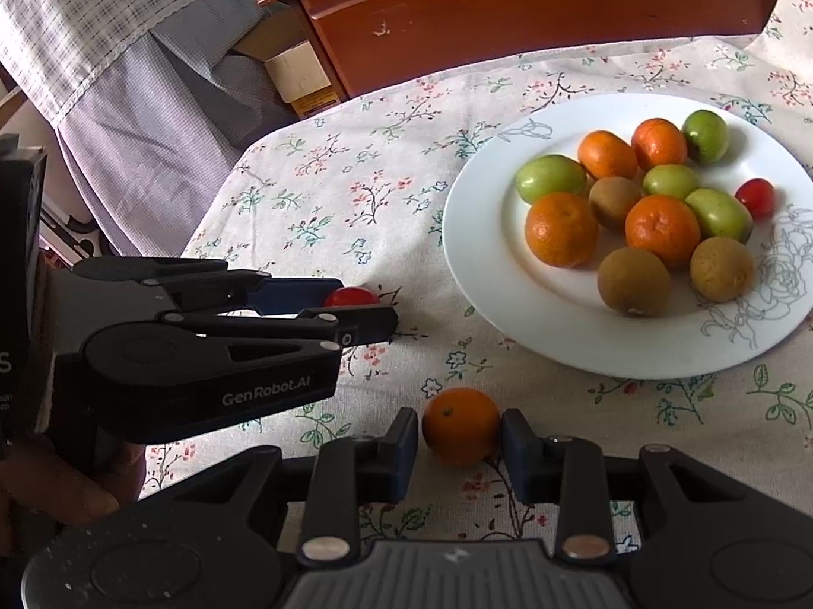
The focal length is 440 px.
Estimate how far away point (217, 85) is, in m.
0.450
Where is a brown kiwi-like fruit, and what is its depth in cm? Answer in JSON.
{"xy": [634, 281], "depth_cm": 16.3}
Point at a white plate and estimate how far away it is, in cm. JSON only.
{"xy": [551, 311], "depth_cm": 18.4}
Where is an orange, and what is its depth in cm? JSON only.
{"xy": [660, 222], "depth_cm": 16.8}
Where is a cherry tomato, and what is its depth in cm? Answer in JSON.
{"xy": [756, 193], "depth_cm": 17.2}
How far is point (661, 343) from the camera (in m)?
0.159
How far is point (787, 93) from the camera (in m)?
0.232
